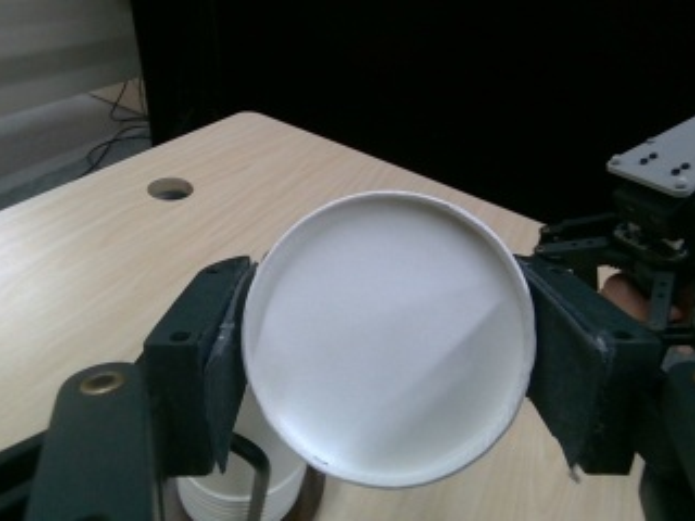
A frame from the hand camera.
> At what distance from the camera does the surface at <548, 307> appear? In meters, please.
Roughly 0.084 m.
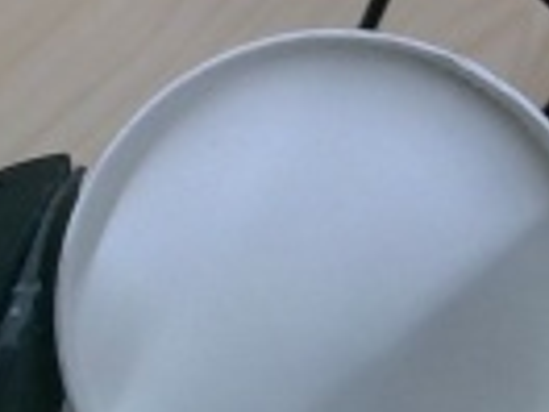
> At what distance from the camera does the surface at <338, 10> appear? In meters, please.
Roughly 0.417 m.
